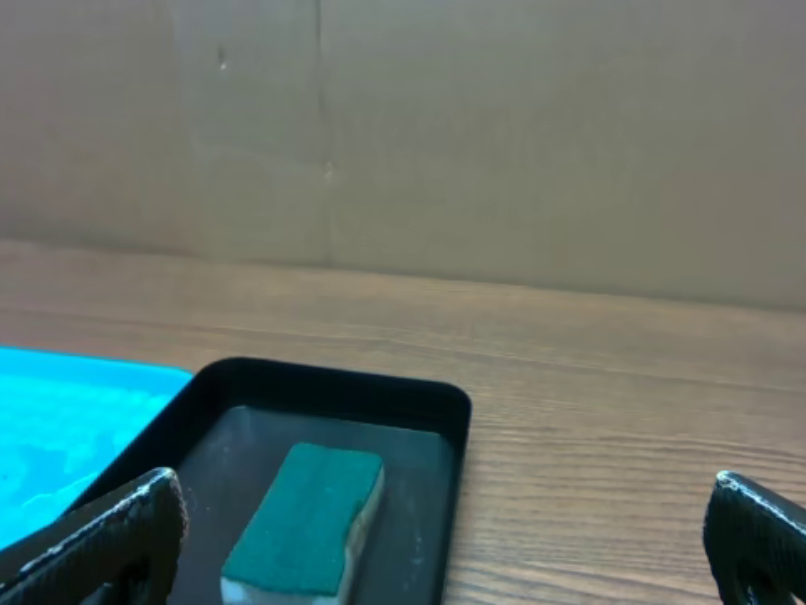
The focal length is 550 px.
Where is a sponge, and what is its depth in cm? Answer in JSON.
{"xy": [291, 562], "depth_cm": 25.3}
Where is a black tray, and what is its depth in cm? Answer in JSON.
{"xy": [254, 405], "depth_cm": 39.4}
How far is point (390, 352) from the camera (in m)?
0.488
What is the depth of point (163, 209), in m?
0.633
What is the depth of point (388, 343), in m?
0.501
